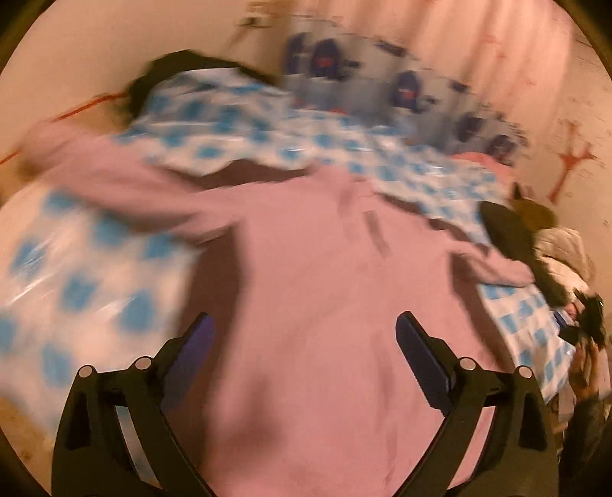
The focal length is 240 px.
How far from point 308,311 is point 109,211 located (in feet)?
1.22

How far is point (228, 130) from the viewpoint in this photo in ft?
1.92

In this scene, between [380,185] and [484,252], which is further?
[380,185]

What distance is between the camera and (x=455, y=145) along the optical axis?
1049 millimetres

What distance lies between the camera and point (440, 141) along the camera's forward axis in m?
1.06

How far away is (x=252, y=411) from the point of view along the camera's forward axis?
21.5 cm

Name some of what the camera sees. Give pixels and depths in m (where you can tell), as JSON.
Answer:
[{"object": "pale wall", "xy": [114, 50]}, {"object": "blue-and-white checked sheet", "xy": [88, 275]}, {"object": "pink garment", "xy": [317, 290], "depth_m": 0.361}, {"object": "whale-patterned fabric", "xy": [382, 80], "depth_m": 0.888}]

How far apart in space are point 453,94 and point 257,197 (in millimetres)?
1187

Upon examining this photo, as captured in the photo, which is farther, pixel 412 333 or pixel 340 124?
pixel 340 124

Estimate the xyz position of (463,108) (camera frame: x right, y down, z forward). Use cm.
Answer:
(83.4, -73.7, 86.3)

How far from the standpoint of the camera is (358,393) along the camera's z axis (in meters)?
0.26

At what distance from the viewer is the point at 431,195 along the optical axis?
0.76 meters

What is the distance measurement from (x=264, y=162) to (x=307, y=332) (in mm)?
472

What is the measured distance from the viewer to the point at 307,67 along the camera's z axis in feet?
2.73

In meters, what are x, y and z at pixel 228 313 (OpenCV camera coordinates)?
(-0.099, 0.085, 0.292)

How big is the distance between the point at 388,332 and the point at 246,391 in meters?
0.22

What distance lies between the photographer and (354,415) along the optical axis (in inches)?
9.13

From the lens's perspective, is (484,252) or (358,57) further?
(358,57)
